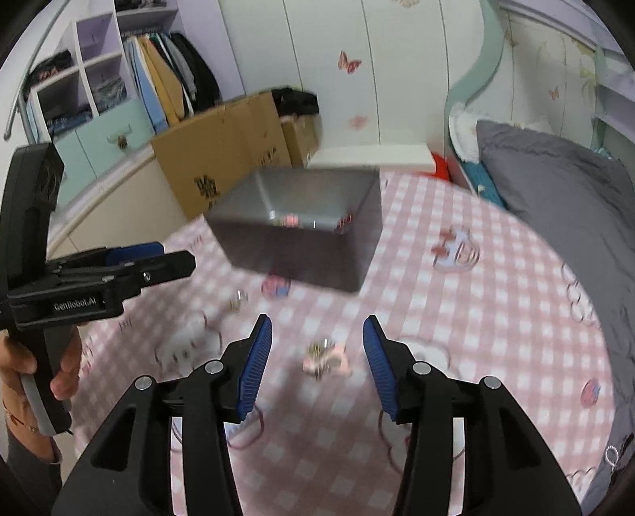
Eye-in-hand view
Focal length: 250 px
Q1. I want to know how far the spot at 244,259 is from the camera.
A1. approximately 22.9 cm

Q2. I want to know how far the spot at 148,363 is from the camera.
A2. approximately 17.8 cm

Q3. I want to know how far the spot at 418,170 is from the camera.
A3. approximately 101.9 cm

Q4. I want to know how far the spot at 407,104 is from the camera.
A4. approximately 105.7 cm

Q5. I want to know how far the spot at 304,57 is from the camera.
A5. approximately 98.4 cm

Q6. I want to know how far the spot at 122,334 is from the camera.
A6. approximately 20.8 cm

